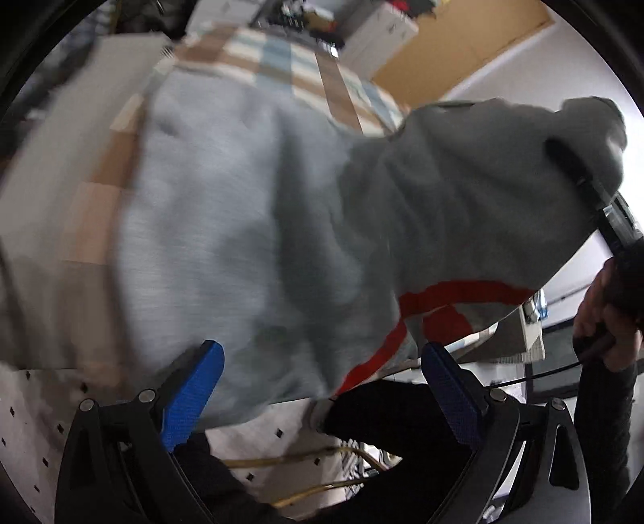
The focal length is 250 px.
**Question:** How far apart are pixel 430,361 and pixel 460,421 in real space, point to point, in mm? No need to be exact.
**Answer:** I get 35 mm.

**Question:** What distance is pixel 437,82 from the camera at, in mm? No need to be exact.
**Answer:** 1448 mm or so.

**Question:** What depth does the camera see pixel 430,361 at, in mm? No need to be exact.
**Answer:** I'd say 99 mm.

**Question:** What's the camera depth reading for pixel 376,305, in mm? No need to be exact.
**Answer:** I'd say 167 mm.

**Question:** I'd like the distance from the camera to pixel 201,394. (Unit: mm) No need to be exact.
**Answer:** That's 87 mm.

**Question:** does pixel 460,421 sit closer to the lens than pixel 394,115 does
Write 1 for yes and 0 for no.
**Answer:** 1

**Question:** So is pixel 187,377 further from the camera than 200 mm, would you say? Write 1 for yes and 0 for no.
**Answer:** 0

